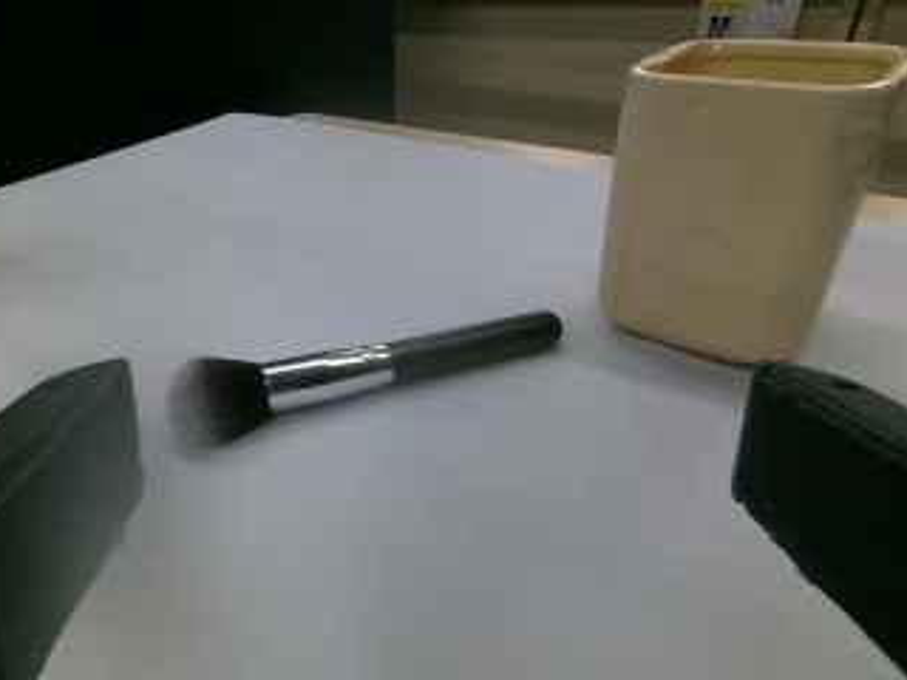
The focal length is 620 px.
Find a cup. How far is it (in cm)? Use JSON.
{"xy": [752, 123], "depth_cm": 19.9}
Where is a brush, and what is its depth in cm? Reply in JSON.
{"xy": [228, 395], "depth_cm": 22.6}
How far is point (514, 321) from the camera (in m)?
0.262
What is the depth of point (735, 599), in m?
0.166
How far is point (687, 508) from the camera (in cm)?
19.1
